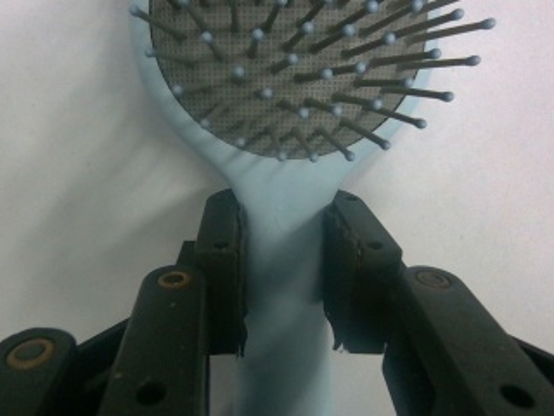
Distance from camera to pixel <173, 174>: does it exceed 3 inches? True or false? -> true
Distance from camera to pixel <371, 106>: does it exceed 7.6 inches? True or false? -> false
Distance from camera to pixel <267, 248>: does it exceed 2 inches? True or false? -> true
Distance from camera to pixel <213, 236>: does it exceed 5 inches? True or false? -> false
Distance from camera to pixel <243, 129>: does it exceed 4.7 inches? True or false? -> false
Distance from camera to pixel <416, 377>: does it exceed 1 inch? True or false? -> true
